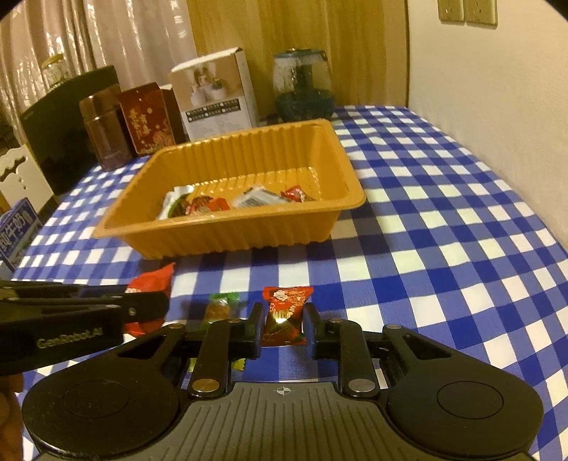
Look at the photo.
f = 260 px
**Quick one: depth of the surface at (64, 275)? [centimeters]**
Roughly 28.1 centimeters.

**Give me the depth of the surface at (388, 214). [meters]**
Roughly 0.286 meters.

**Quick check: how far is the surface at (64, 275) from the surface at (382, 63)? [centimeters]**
Roughly 77.0 centimeters.

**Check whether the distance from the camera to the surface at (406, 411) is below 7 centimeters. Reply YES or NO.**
YES.

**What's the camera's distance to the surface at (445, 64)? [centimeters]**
Roughly 36.5 centimeters.

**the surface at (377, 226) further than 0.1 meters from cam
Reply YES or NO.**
YES.

